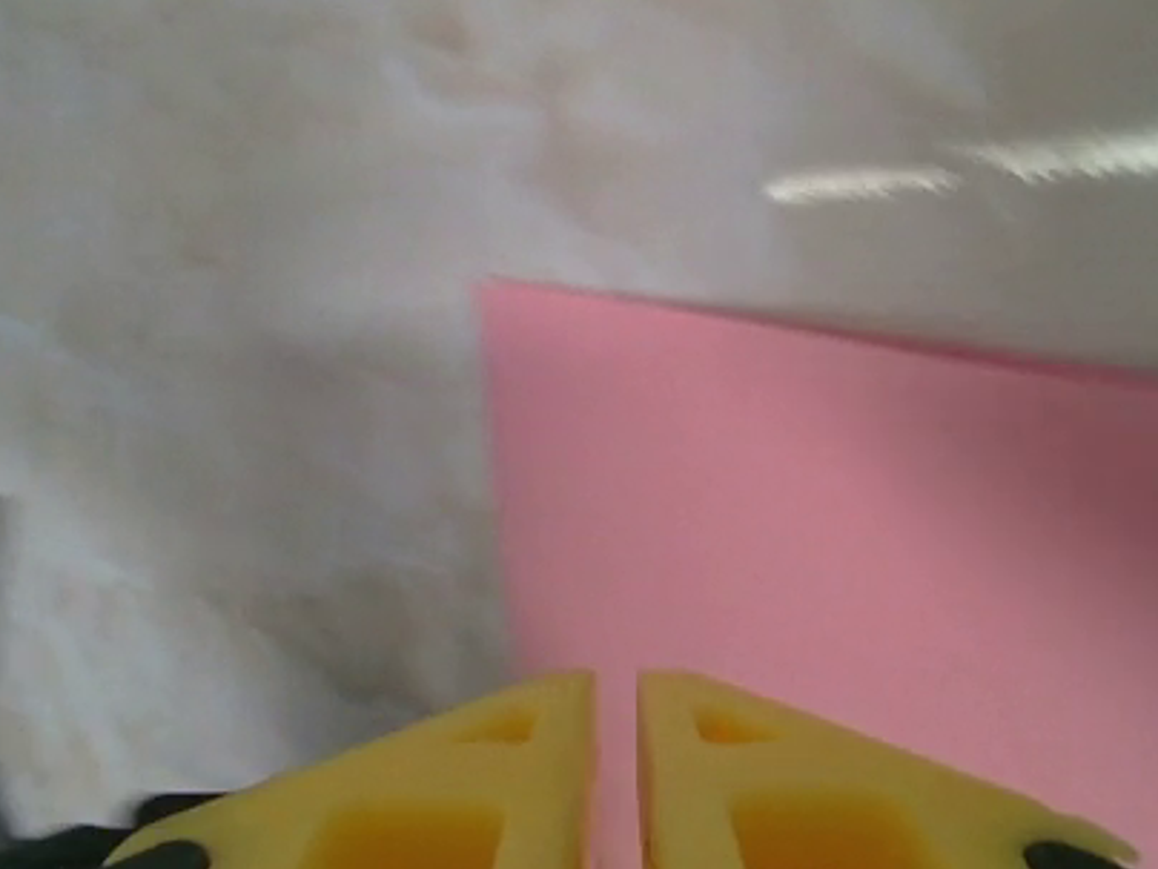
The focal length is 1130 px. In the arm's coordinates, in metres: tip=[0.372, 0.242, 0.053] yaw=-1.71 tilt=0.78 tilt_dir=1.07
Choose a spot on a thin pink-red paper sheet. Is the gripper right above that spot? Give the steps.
Thin pink-red paper sheet: at (935, 549)
Going straight down, the gripper lands at: (867, 570)
Gap right in the image ≈ 0.008 m
Gap up in the image ≈ 0.004 m
Image right, in the arm's axes = (cos(yaw), sin(yaw)) = (cos(-1.71), sin(-1.71)) = (-0.139, -0.990)
Image up, in the arm's axes = (-sin(yaw), cos(yaw)) = (0.990, -0.139)
Move = gap right * image right + gap up * image up = 0.008 * (-0.139, -0.990) + 0.004 * (0.990, -0.139) = (0.003, -0.008) m
Target = tip + move = (0.372, 0.242) + (0.003, -0.008) = (0.375, 0.234) m
Distance to move = sqrt(0.003^2 + (-0.008)^2) = 0.009 m
Lined up (within 0.02 m)? 0.009 < 0.02, so yes
